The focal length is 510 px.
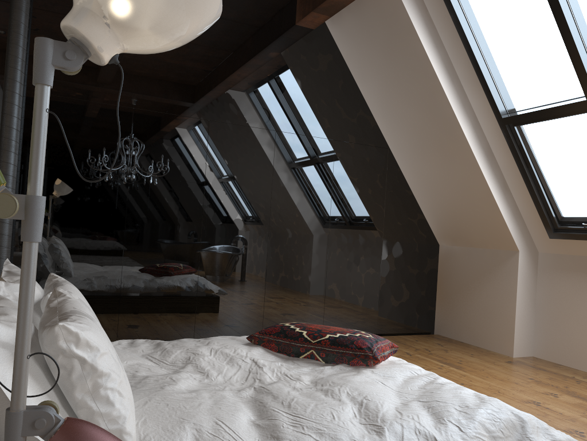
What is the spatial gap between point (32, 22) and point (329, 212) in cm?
306

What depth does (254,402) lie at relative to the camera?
6.39 feet

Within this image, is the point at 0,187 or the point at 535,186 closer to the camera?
the point at 0,187

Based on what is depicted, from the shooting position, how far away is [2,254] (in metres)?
3.71

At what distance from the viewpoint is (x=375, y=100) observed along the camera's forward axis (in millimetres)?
5206

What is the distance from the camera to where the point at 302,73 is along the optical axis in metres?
5.02

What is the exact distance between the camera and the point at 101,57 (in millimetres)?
844

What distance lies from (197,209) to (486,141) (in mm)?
2683

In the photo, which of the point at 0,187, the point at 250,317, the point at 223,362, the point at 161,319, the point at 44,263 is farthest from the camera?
the point at 250,317

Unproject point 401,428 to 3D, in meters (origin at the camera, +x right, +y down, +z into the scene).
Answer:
(0.38, 0.72, 1.77)

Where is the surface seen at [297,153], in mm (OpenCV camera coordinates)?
(42, -658, 5008)

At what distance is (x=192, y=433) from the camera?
1.54m

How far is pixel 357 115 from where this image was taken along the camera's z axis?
17.4ft

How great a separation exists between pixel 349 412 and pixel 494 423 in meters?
0.55

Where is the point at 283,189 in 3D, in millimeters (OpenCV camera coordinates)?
(-98, -298, 4943)

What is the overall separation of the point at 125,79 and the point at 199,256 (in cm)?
164

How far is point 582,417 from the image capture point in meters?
3.19

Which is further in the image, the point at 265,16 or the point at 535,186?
the point at 265,16

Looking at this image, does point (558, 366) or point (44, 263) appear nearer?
point (44, 263)

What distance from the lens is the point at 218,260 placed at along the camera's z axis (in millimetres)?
4670

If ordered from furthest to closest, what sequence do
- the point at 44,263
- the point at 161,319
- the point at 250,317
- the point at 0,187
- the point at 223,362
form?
the point at 250,317
the point at 161,319
the point at 44,263
the point at 223,362
the point at 0,187

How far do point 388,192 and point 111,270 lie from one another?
2912mm

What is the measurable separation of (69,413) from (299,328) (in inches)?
60.6
